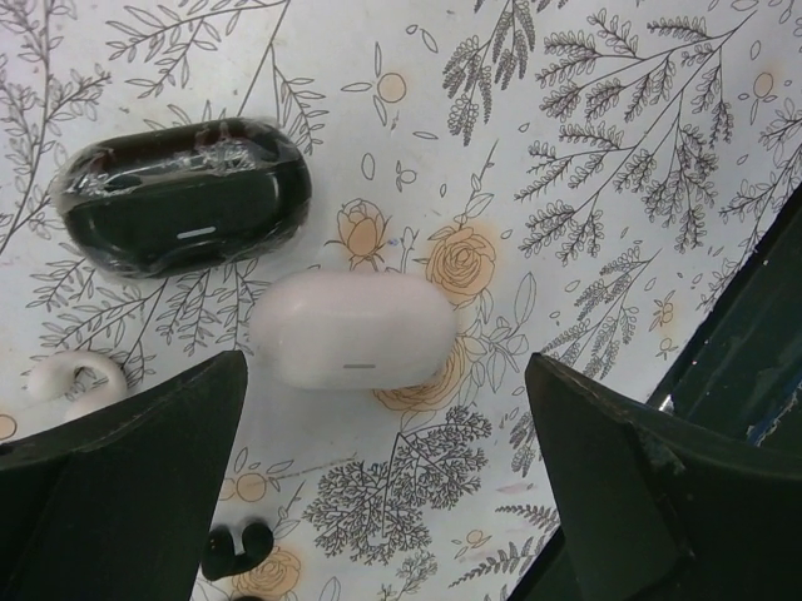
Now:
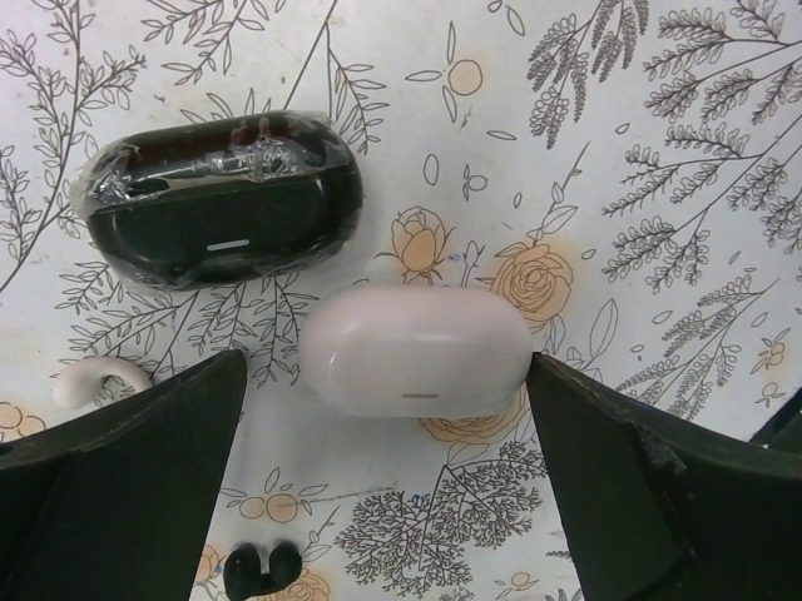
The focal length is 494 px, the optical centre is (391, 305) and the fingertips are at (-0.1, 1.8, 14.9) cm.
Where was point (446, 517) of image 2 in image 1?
[404, 483]
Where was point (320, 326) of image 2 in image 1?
[276, 308]
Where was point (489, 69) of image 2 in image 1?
[411, 80]
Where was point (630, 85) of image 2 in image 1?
[526, 92]
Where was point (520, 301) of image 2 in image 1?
[453, 278]
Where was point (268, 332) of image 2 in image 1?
[231, 318]
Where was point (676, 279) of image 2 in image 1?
[580, 253]
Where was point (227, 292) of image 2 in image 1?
[192, 283]
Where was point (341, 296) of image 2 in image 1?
[294, 280]
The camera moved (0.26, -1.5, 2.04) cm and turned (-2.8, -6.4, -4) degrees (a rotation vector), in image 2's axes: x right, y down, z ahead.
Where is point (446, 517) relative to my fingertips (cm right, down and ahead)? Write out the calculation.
Match in image 1: (404, 483)
Lens distortion: small
With the camera's turn undone = (404, 483) rotated by (2.8, 6.4, 4) degrees = (447, 460)
Parallax in y = 460 - 517 = -57 px
Pixels from centre = 460 - 305 = 155 px
Depth = (focal length × move down - pixels from centre × move ahead) / parallax = (494 × (-1.5) - 155 × 2.04) / (-57) = (-741 - 316.2) / (-57) = -1057.2 / (-57) = 18.5 cm
Right of the camera = (x - centre x) × depth / focal length = (446 - 391) × 18.5 / 494 = 2.1 cm
Down from the camera = (y - centre y) × depth / focal length = (517 - 305) × 18.5 / 494 = 7.9 cm
From the fingertips = (right, down, depth) - fingertips = (2.1, 7.9, 18.5) - (-0.1, 1.8, 14.9) = (2.2, 6.1, 3.6) cm
Between the fingers? no
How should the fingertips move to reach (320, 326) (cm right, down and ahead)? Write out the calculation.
Match in image 1: (276, 308)
Lens distortion: small
With the camera's turn undone = (276, 308) rotated by (2.8, 6.4, 4) degrees = (334, 278)
Parallax in y = 278 - 326 = -48 px
Pixels from centre = 278 - 305 = -27 px
Depth = (focal length × move down - pixels from centre × move ahead) / parallax = (494 × (-1.5) - (-27) × 2.04) / (-48) = (-741 - (-55.08)) / (-48) = -685.92 / (-48) = 14.3 cm
Right of the camera = (x - centre x) × depth / focal length = (320 - 391) × 14.3 / 494 = -2.1 cm
Down from the camera = (y - centre y) × depth / focal length = (326 - 305) × 14.3 / 494 = 0.6 cm
From the fingertips = (right, down, depth) - fingertips = (-2.1, 0.6, 14.3) - (-0.1, 1.8, 14.9) = (-2.0, -1.2, -0.6) cm
Between the fingers? maybe
